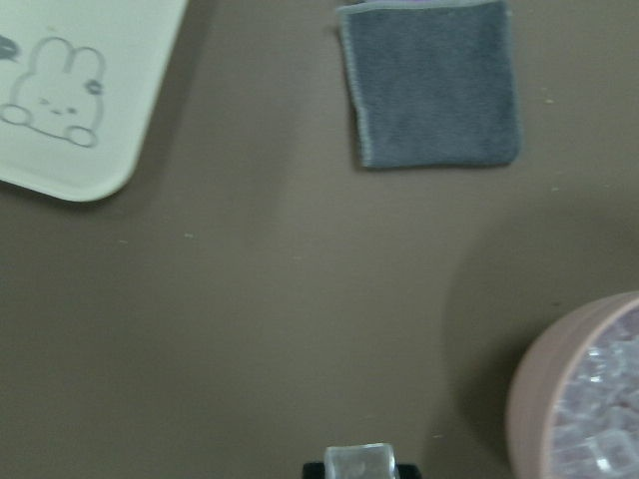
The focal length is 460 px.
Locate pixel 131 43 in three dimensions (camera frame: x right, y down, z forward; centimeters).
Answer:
(-12.5, -12.9, 30.4)

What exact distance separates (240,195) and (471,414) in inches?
9.19

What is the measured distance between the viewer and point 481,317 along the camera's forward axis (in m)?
0.345

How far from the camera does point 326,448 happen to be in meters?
0.324

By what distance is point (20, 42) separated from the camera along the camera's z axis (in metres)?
0.293

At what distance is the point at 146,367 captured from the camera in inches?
12.00

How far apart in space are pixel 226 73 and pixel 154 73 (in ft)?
0.154

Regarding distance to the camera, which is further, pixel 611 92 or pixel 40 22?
pixel 611 92

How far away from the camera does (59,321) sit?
0.296 meters

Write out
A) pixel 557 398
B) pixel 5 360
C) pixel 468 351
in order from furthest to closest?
pixel 468 351
pixel 5 360
pixel 557 398

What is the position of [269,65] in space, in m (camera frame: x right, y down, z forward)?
(-0.036, -0.120, 0.320)

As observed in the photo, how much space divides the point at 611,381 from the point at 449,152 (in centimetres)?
18.7

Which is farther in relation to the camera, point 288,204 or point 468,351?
point 468,351

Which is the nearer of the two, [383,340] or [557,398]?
[557,398]

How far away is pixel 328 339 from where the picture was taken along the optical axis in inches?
12.82

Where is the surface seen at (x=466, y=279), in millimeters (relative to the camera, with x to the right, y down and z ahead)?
(109, 31, 344)

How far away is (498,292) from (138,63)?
0.992 ft

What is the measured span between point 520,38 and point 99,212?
1.087 feet

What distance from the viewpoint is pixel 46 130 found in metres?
0.295

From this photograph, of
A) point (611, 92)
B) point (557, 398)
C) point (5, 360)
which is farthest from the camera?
point (611, 92)

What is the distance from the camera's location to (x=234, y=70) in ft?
1.038

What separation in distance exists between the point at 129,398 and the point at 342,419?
0.476ft

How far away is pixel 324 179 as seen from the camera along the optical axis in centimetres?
32.6
